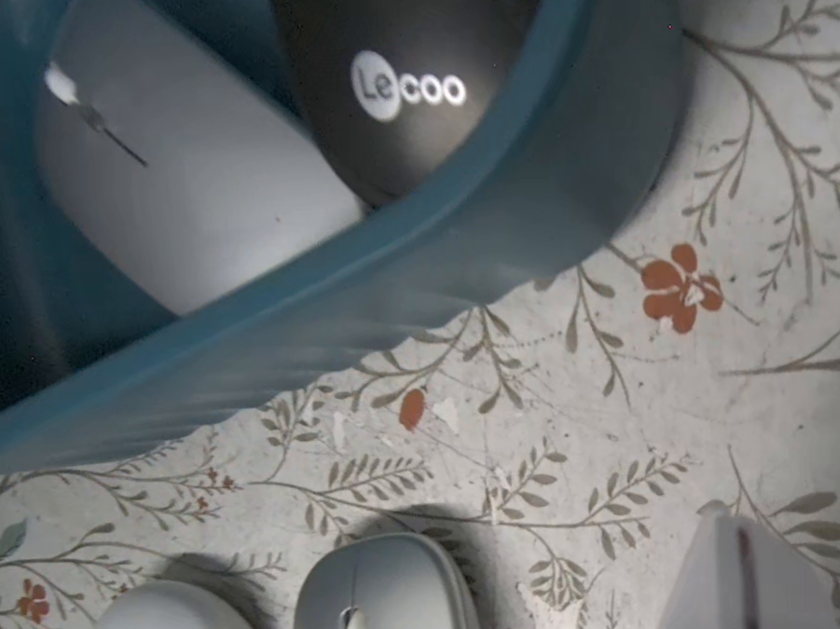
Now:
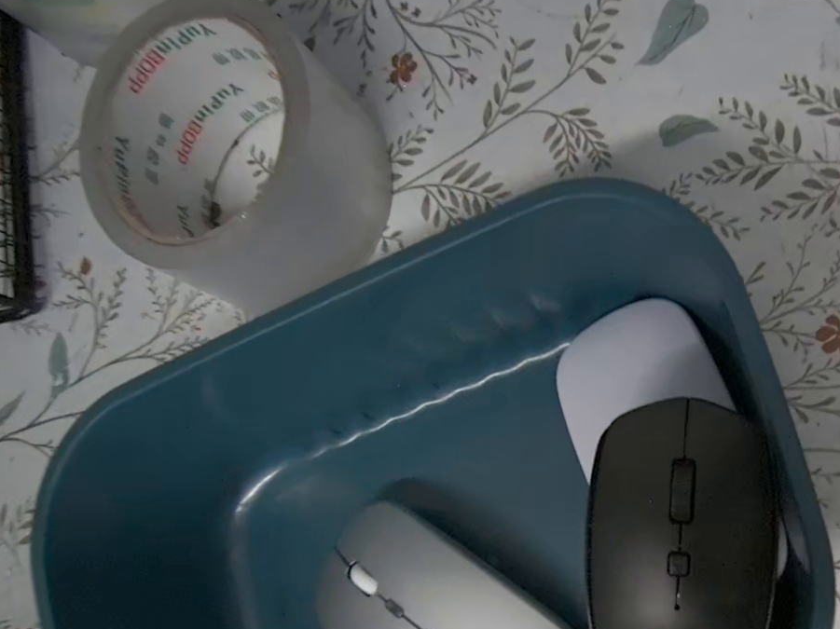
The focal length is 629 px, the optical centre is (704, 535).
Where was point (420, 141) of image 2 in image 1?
out of view
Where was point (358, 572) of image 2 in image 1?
[54, 73]
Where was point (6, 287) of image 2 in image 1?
out of view
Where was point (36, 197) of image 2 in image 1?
out of view
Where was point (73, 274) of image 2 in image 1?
out of view
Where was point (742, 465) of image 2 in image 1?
out of view
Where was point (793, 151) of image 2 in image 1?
out of view
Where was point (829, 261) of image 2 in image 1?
out of view
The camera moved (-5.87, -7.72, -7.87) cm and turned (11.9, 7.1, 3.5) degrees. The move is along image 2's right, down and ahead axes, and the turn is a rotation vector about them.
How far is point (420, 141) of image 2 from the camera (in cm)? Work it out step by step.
Match in image 1: out of view, so can't triangulate
Estimated depth ≈ 26.3 cm
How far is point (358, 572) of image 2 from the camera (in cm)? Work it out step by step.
Match in image 1: (54, 73)
Lens distortion: small, but non-square pixels can throw off triangulation
Estimated depth ≈ 23.1 cm
